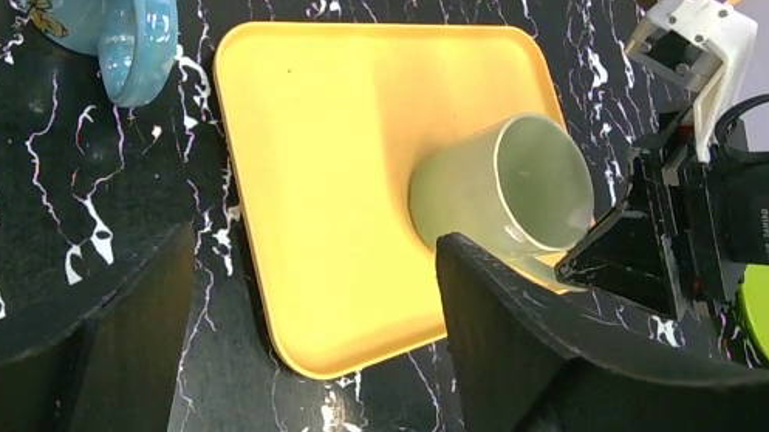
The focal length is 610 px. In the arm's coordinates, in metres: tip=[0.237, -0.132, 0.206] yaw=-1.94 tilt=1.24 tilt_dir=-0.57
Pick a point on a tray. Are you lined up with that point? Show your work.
Tray: pixel (341, 130)
Where the gripper would land, going straight down: (129, 306)
Gap right in the image ≈ 0.125 m
Gap up in the image ≈ 0.122 m
Image right, in the arm's axes = (cos(yaw), sin(yaw)) = (cos(-1.94), sin(-1.94)) = (-0.361, -0.933)
Image up, in the arm's axes = (-sin(yaw), cos(yaw)) = (0.933, -0.361)
Move = gap right · image right + gap up · image up = 0.125 · (-0.361, -0.933) + 0.122 · (0.933, -0.361) = (0.069, -0.161) m
Goal = tip + move = (0.237, -0.132) + (0.069, -0.161) = (0.306, -0.293) m
Length of the move = √(0.069² + (-0.161)²) = 0.175 m
Lined up (within 0.02 m)? 0.175 ≥ 0.02, so no
